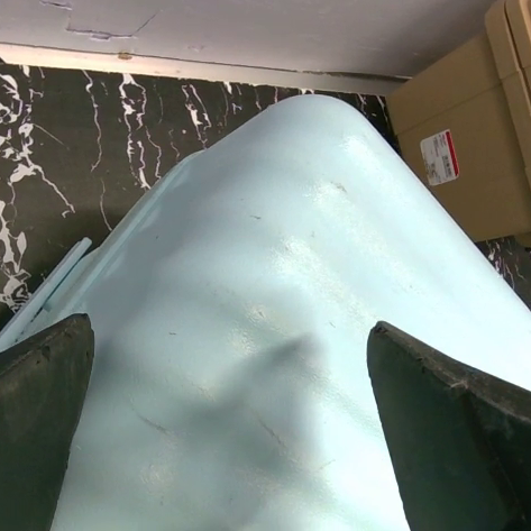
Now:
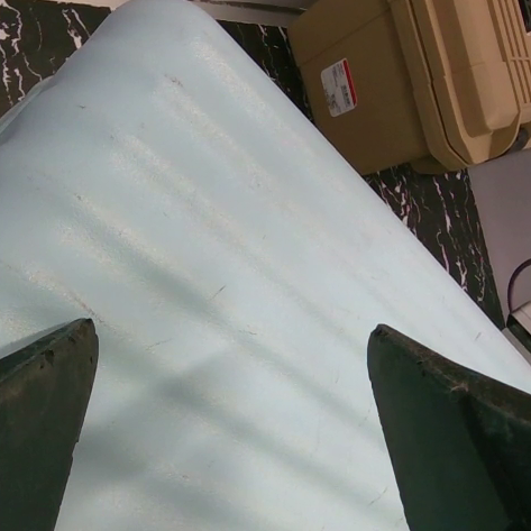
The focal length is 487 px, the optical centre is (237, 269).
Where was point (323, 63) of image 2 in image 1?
[424, 133]
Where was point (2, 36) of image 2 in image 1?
[129, 111]
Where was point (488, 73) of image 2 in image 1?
out of view
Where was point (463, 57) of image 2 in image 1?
out of view
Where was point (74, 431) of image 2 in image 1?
on the gripper
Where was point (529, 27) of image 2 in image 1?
out of view
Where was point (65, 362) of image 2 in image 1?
on the gripper
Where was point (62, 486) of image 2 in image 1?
on the gripper
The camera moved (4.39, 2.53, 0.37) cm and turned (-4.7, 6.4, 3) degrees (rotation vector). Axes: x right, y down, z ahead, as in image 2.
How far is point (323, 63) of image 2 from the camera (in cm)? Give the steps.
In image 1: (424, 133)
Lens distortion: small
Corrected for the turn = (424, 133) rotated by (4.7, -6.4, -3) degrees = (360, 86)
Shift in x = 360 - 323 = 37 px
Pixels from centre = 360 - 237 = 123 px
Depth = (focal length · move right - pixels from centre · move ahead) / shift = (487 · 4.39 - 123 · 0.37) / 37 = (2137.93 - 45.51) / 37 = 2092.42 / 37 = 56.6 cm
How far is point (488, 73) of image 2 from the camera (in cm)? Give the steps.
In image 1: out of view, so can't triangulate
Estimated depth ≈ 44.0 cm
